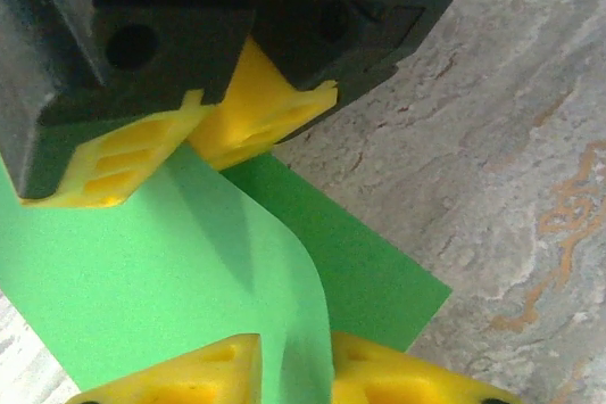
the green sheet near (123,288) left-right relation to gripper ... Left
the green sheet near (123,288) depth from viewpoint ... 13.2cm
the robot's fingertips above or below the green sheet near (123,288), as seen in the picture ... Below
